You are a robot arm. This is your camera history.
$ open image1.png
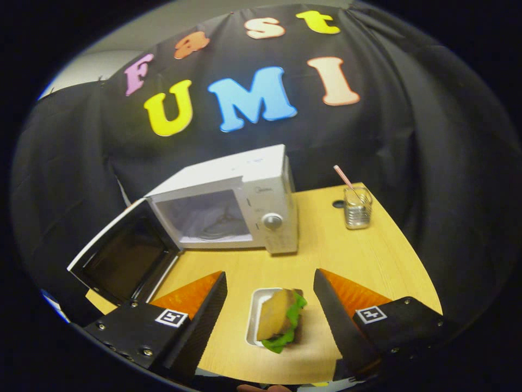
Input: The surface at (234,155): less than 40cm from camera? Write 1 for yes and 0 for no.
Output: 0
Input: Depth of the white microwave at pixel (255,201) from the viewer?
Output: 36.3cm
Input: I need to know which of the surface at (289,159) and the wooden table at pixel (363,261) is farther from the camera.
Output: the surface at (289,159)
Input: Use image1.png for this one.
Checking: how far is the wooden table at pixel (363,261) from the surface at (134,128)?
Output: 125.8cm
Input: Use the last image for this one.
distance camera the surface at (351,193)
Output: 48.8cm
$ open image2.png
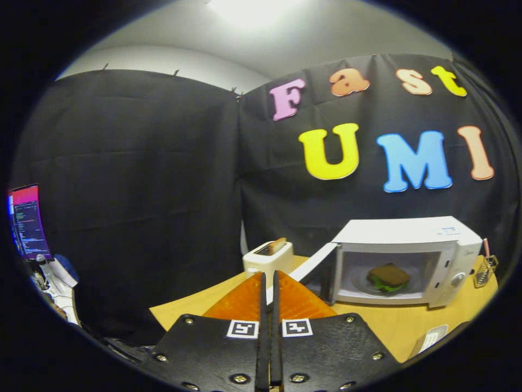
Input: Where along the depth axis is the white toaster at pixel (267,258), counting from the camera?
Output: 55.4cm
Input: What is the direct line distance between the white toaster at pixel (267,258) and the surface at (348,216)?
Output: 46.8cm
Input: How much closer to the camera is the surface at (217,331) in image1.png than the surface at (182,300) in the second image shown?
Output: 26.0cm
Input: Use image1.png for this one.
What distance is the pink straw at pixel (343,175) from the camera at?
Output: 48.6cm
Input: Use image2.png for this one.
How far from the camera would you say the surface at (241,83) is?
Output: 186.5cm
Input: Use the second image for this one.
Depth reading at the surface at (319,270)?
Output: 30.5cm
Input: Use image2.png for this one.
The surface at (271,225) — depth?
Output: 104.8cm
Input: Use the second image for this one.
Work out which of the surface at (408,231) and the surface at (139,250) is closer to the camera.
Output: the surface at (408,231)
